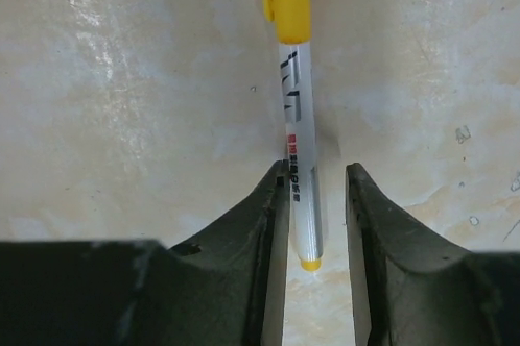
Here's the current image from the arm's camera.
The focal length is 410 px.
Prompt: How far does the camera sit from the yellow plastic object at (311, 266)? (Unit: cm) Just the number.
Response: 17.2

